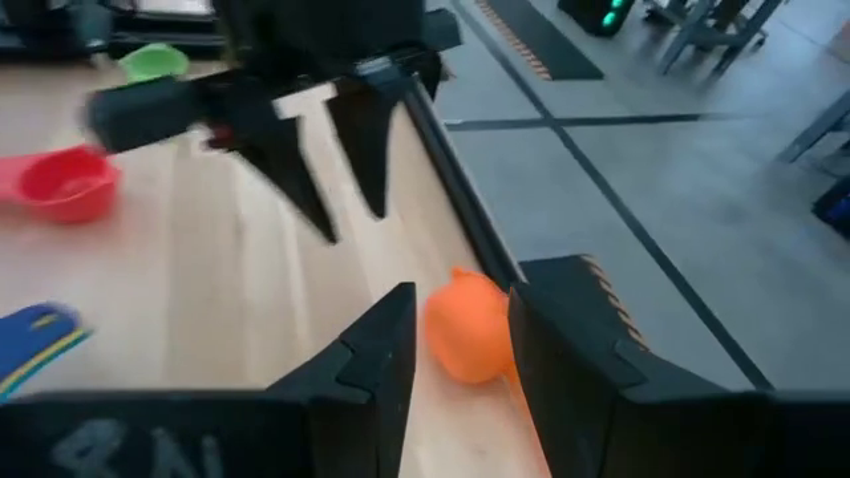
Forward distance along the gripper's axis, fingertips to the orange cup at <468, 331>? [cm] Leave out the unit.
13.7

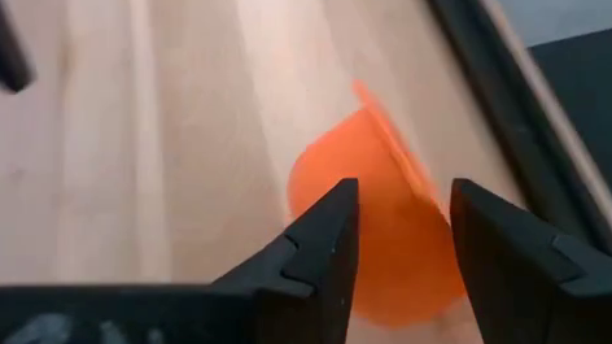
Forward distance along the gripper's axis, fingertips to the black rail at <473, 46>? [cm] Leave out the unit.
10.1

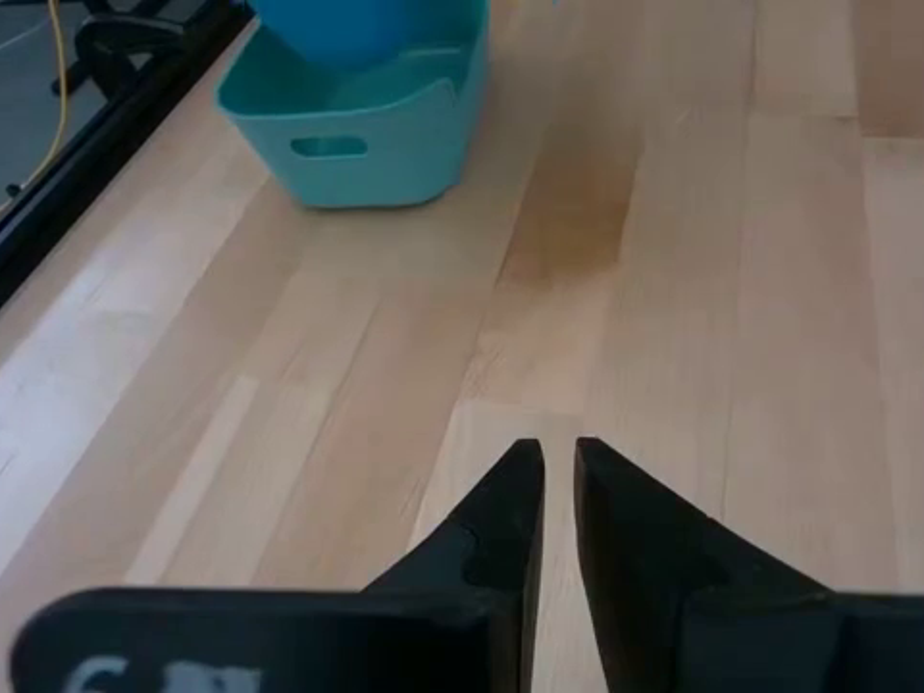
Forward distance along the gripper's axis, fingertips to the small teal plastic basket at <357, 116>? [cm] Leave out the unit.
15.4

